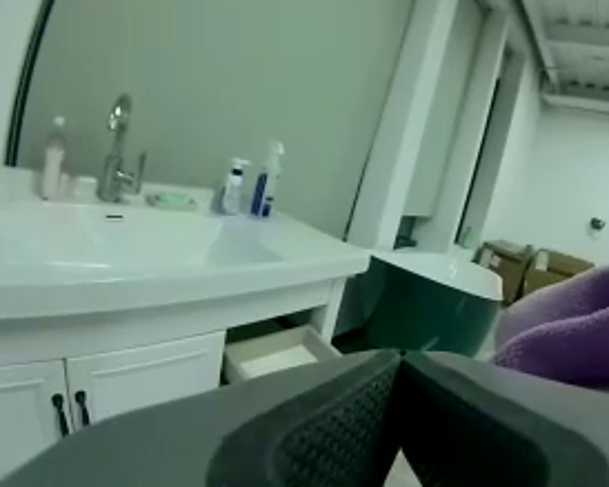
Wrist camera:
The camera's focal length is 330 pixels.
<question>How far apart, point to point, are the surface at [510, 38] and the surface at [574, 32], in meters?</question>
<answer>0.66</answer>
<question>How far apart, point to point, are the surface at [214, 10] and the surface at [365, 154], in meters?</question>
<answer>1.10</answer>
<question>How far apart, point to point, are the surface at [421, 261] and the surface at [501, 130], in meters?</question>
<answer>1.92</answer>
<question>I wonder if the surface at [501, 130] is further away from the camera than the surface at [510, 38].</question>
<answer>Yes.</answer>
<question>What's the camera depth reading for the surface at [574, 32], in meters?</question>
<answer>2.07</answer>
<question>Depth reading at the surface at [214, 10], in meters?</question>
<answer>0.97</answer>
